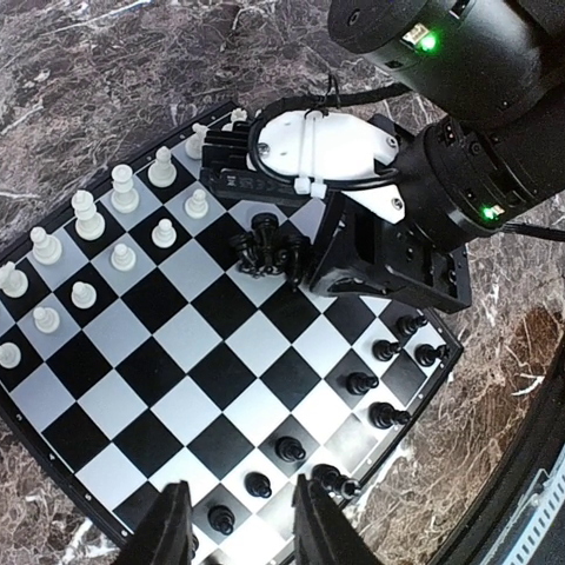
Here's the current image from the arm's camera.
the small black pawn at pixel <383, 417> left/right of gripper = right
finger-to-board at pixel <198, 361> gap (centimeters) = 15.7
axial distance tip to the small black pawn at pixel <383, 417> (centimeters) = 13.1
